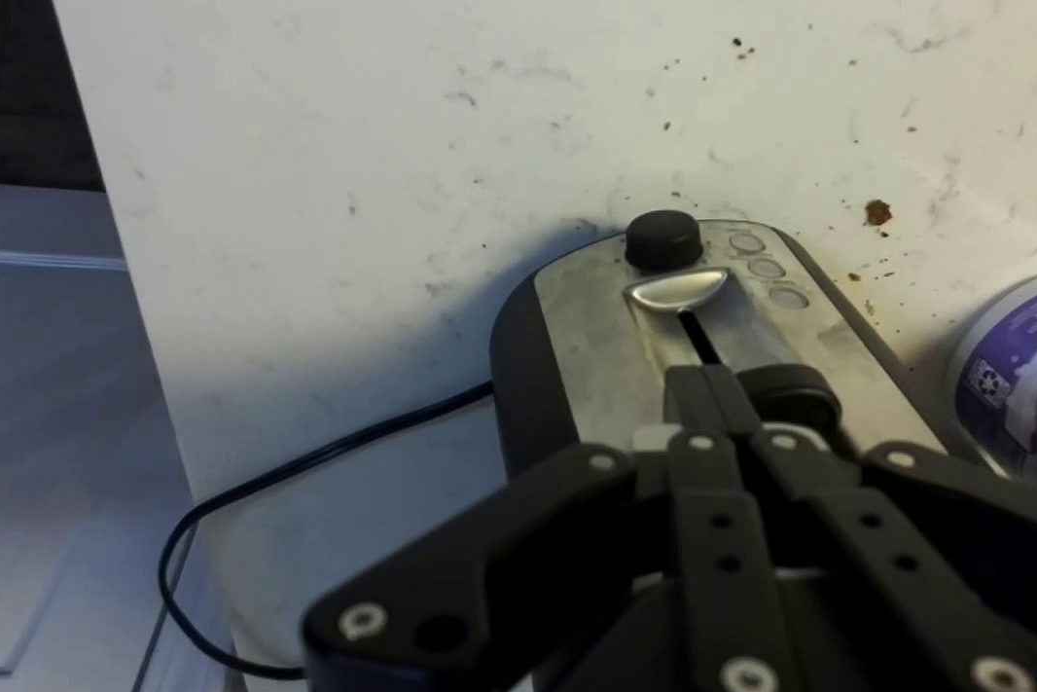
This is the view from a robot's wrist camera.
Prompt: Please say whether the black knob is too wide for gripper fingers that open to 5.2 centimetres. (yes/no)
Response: no

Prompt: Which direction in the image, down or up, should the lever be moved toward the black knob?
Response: up

